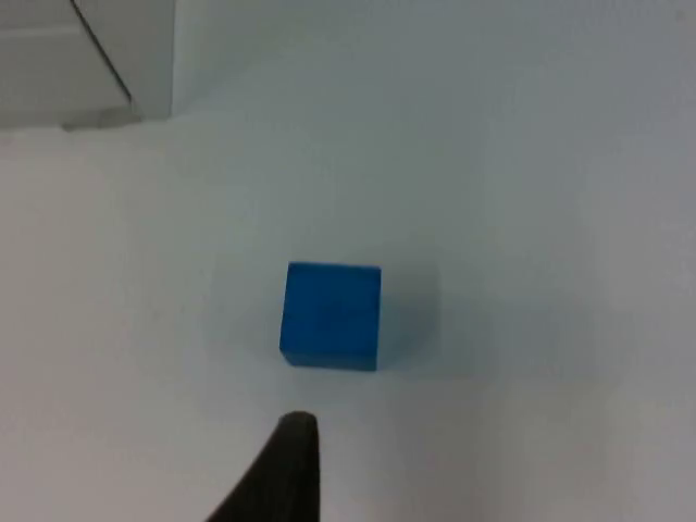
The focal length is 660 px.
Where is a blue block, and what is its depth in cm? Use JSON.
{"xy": [330, 328], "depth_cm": 33.9}
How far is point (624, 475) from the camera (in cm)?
35.5
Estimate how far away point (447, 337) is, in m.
0.386
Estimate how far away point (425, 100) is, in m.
0.446
